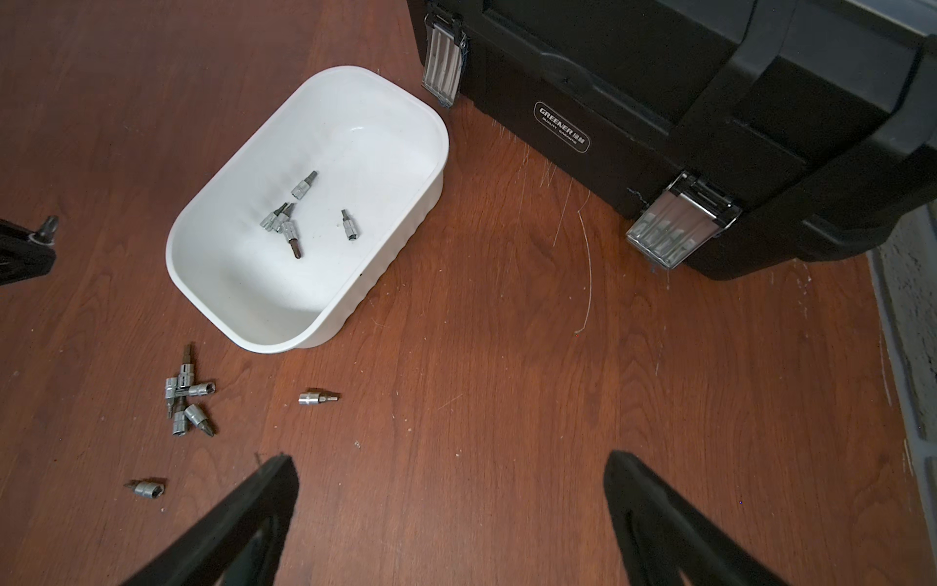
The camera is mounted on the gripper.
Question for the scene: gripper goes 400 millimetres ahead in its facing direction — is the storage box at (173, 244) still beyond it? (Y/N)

N

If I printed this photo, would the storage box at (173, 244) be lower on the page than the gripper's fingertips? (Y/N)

N.

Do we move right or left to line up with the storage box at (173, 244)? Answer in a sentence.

Pretty sure it's left.

